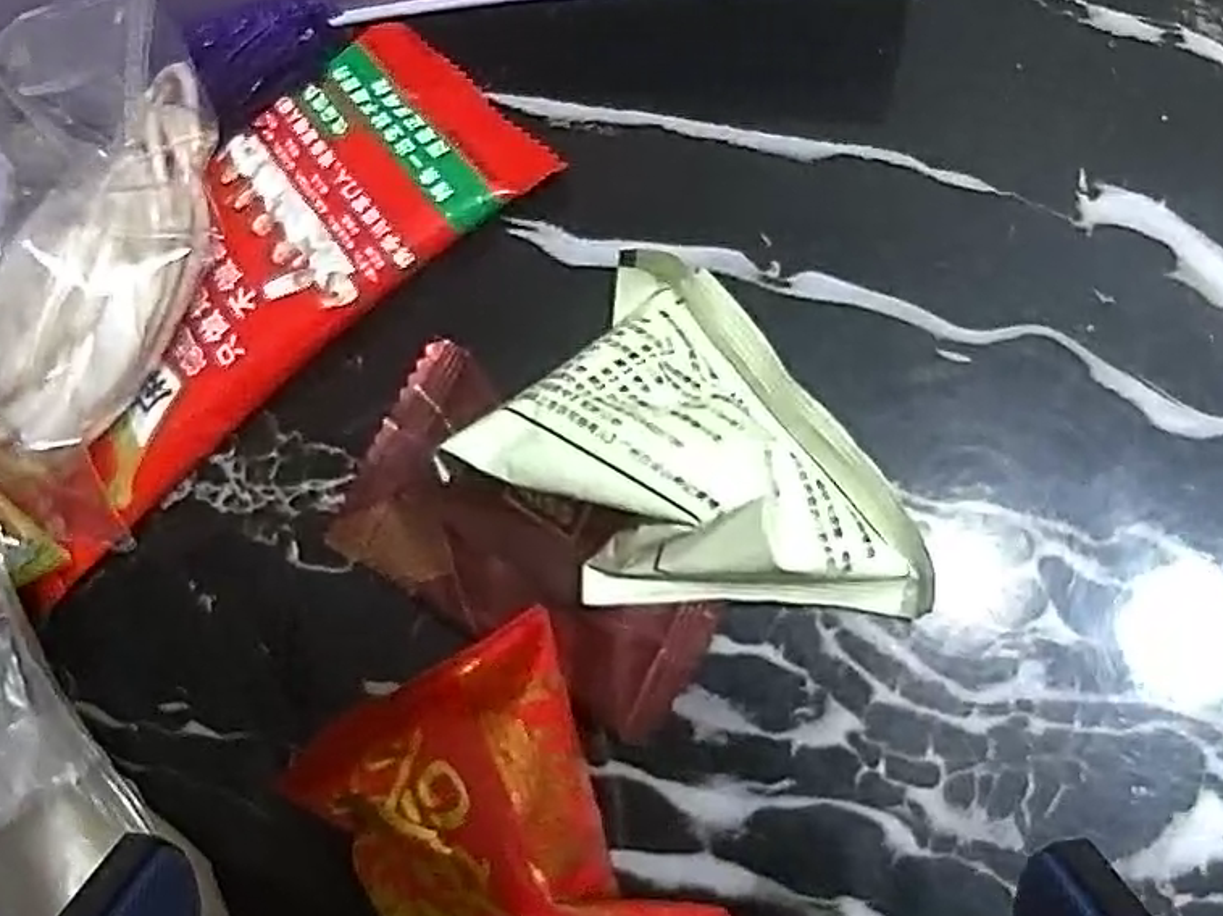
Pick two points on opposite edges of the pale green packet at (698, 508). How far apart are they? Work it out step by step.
Real size ≈ 4.6 cm
Opposite edges: (596, 605), (813, 400)
Size in pixels = √((813 - 596)² + (605 - 400)²) = 299 px
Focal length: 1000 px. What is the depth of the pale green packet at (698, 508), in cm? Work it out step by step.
Depth = focal length · real size / size in pixels = 1000 · 4.6 / 299 = 15.4 cm
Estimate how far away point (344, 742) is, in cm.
15.2
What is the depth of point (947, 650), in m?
0.157
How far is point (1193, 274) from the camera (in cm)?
15.8
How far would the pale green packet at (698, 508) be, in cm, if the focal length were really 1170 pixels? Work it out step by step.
Depth = focal length · real size / size in pixels = 1170 · 4.6 / 299 = 18.0 cm
